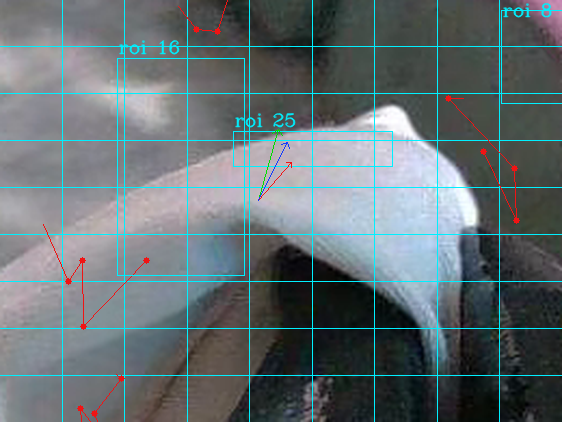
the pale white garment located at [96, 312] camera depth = 0.09 meters
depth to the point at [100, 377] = 0.10 meters
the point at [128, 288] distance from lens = 0.09 meters
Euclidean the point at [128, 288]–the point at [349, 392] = 0.03 meters
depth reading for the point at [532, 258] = 0.08 meters
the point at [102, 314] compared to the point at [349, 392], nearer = the point at [349, 392]
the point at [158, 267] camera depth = 0.09 meters
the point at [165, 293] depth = 0.09 meters
